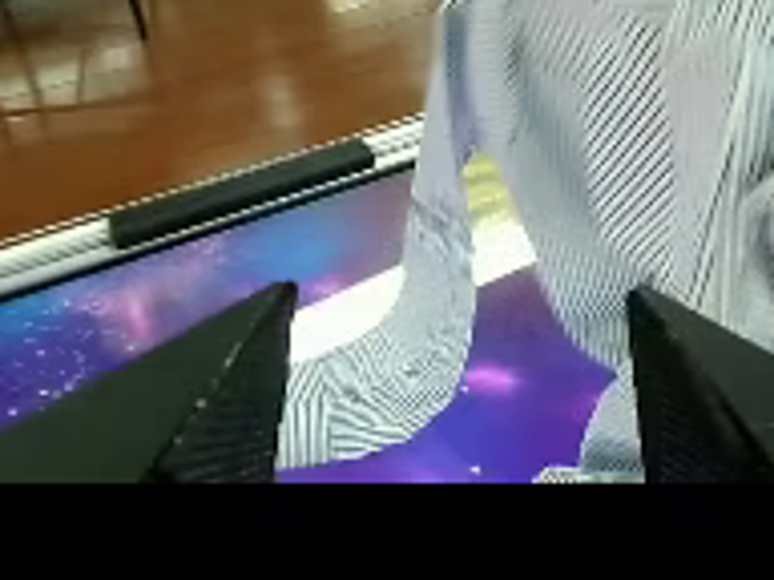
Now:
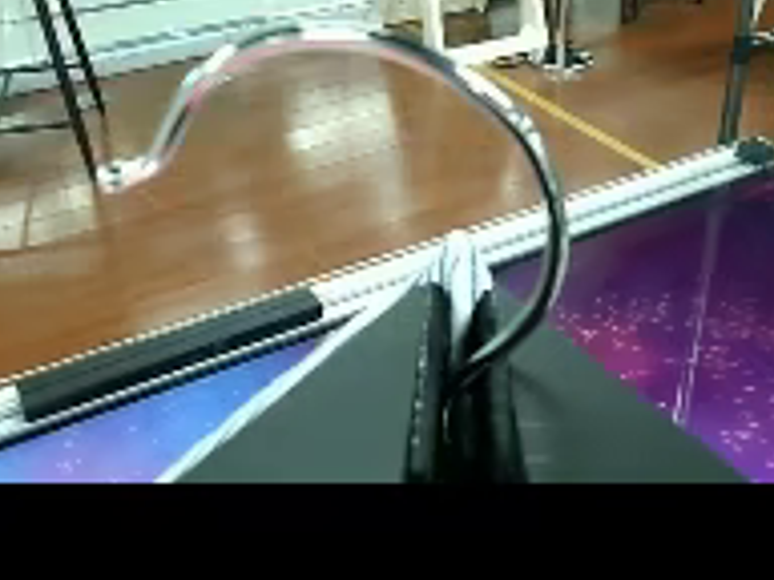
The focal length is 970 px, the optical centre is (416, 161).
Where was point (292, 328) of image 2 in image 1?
[346, 175]
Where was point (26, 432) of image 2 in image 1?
[119, 258]
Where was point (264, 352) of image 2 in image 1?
[322, 196]
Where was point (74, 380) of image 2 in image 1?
[156, 217]
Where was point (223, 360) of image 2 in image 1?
[286, 202]
